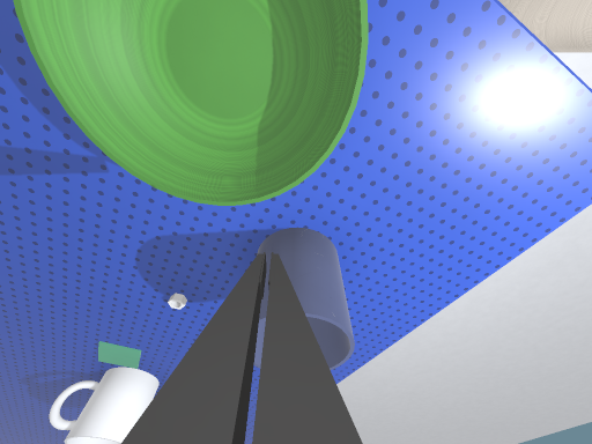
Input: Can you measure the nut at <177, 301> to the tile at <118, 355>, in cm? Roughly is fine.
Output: 18 centimeters
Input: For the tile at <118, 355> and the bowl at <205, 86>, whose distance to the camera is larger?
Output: The tile
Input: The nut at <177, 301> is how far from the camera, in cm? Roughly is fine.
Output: 27 centimeters
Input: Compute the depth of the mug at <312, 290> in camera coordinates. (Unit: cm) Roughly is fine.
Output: 17 centimeters
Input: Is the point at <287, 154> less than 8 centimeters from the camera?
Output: No
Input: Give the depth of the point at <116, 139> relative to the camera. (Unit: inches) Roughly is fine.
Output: 6 inches
